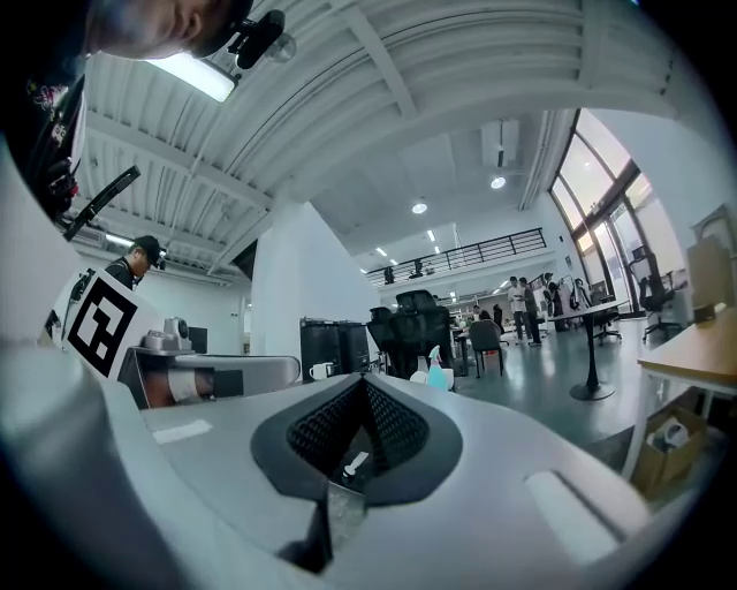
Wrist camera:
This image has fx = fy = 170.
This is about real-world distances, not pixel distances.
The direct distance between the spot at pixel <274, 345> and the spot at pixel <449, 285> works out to 6.02 meters.
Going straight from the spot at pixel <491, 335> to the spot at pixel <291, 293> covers 2.43 meters.
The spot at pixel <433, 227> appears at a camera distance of 6.65 meters.
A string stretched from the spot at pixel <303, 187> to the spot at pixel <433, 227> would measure 6.26 meters.
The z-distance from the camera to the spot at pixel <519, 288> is 3.40 meters.
